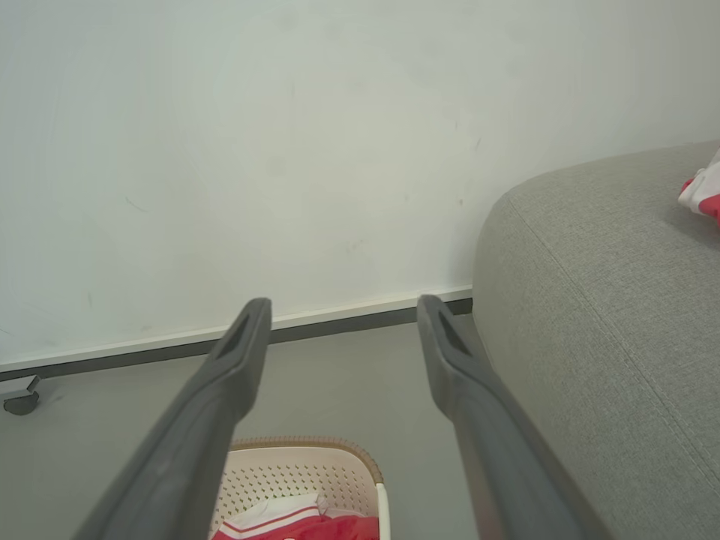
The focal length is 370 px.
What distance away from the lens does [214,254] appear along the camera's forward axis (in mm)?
703

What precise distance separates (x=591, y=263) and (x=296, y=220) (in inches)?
18.62

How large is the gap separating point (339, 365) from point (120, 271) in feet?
1.56

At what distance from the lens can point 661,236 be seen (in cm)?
32.2

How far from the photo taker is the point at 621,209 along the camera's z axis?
37.3 centimetres

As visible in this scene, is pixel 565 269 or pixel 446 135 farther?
pixel 446 135

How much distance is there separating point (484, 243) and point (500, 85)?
237 mm

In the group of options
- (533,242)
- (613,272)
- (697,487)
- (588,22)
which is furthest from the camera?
(588,22)

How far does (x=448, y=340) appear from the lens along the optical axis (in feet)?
0.32

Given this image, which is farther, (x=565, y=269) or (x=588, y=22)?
(x=588, y=22)

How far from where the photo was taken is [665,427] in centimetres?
22.3

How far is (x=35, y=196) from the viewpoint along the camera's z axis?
64.0 centimetres

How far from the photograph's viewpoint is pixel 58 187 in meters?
0.63

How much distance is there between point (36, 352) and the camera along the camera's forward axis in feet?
2.72

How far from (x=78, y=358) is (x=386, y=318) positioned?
0.73m

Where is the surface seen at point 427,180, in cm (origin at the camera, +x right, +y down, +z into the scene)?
(11.3, -15.1, 63.3)

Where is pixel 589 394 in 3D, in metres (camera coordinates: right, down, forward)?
(0.182, 0.098, 0.280)

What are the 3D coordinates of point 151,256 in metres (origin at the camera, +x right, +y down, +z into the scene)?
(-0.402, -0.025, 0.703)

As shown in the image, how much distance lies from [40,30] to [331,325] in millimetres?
667

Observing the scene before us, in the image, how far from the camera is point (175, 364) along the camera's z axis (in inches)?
32.50

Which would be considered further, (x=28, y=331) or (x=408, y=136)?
(x=28, y=331)

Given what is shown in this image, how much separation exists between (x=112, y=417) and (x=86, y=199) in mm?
444

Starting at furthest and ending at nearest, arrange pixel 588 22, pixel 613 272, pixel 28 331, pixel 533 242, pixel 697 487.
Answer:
pixel 28 331 > pixel 588 22 > pixel 533 242 > pixel 613 272 > pixel 697 487
